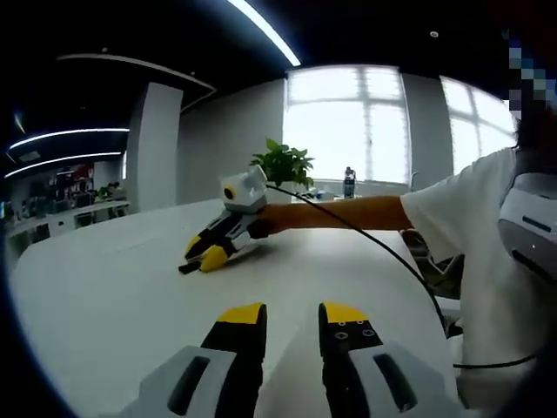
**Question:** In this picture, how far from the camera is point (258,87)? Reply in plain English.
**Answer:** Judging by eye, point (258,87) is 250 cm from the camera.

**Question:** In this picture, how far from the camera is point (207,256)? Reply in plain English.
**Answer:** Judging by eye, point (207,256) is 27 cm from the camera.

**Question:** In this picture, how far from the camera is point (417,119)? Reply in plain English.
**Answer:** Judging by eye, point (417,119) is 171 cm from the camera.

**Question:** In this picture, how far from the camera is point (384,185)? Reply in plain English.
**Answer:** Judging by eye, point (384,185) is 210 cm from the camera.

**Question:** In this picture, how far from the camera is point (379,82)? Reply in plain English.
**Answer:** Judging by eye, point (379,82) is 182 cm from the camera.

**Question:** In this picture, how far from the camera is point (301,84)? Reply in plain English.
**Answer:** Judging by eye, point (301,84) is 227 cm from the camera.

